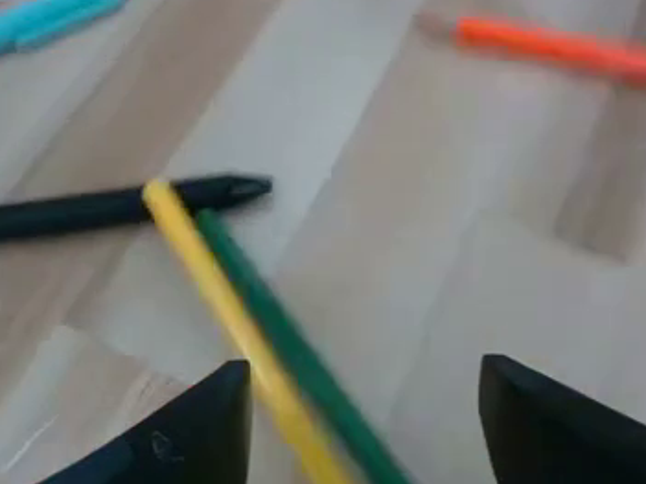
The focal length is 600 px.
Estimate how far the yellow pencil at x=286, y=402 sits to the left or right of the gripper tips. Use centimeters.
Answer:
Left by 1.5 cm.
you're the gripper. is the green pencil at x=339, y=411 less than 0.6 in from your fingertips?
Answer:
Nope.
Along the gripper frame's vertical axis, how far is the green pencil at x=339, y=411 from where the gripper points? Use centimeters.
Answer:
Down by 2.4 cm.
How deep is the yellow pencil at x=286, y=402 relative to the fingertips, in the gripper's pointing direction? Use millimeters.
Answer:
Roughly 26 mm.
